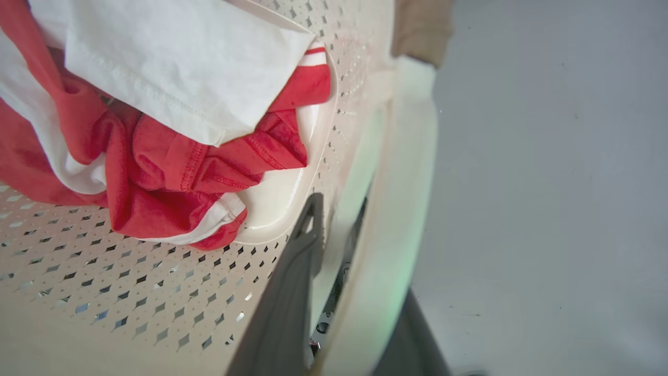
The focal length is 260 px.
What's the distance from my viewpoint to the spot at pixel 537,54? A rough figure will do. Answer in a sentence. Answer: The depth is 16 in.
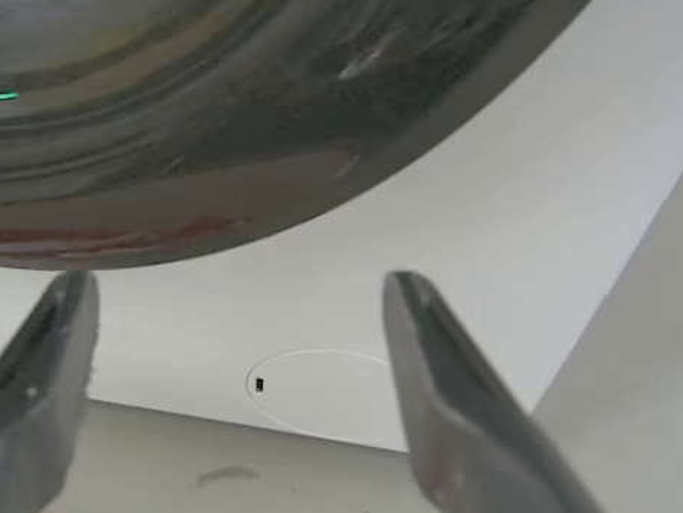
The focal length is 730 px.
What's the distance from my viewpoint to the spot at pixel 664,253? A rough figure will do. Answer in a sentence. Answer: The depth is 27 in.
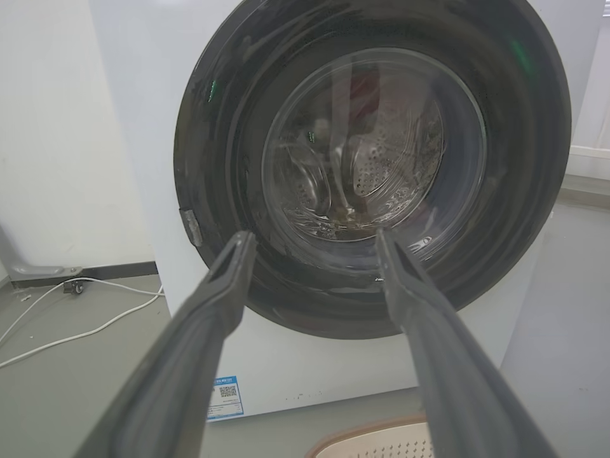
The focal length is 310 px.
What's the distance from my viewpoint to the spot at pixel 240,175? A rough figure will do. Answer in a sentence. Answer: The depth is 15 in.
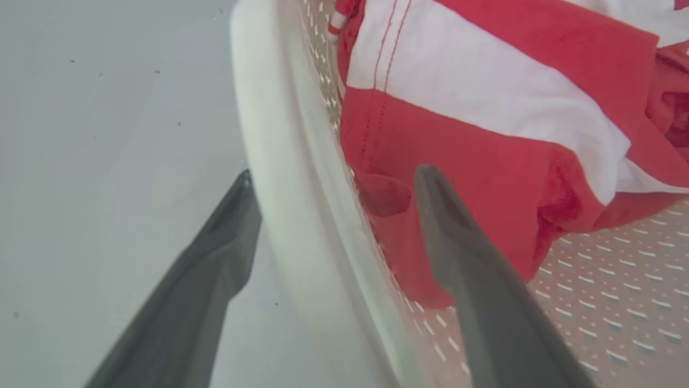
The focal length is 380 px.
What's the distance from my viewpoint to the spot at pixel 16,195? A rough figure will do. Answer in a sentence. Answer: The depth is 9 in.
